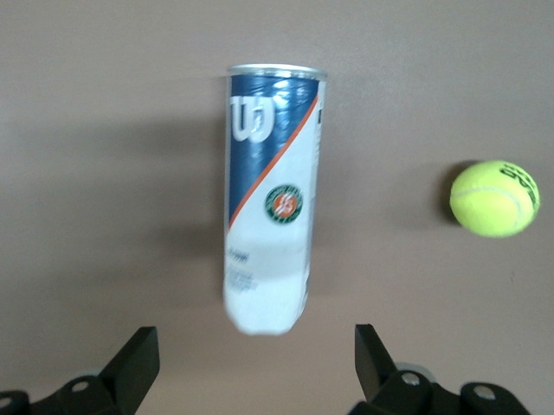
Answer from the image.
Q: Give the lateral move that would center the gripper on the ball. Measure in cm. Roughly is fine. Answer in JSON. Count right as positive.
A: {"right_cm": 19}
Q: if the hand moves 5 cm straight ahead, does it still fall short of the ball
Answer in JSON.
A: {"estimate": true}
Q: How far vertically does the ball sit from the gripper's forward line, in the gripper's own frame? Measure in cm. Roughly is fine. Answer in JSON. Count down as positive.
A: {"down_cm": -5}
